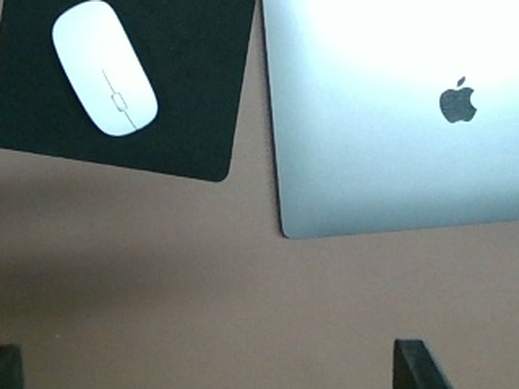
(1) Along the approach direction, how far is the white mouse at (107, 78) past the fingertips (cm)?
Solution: 35 centimeters
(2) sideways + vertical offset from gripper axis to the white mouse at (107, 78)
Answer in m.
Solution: 0.11 meters left, 0.06 meters up
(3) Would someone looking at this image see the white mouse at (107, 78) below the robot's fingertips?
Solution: no
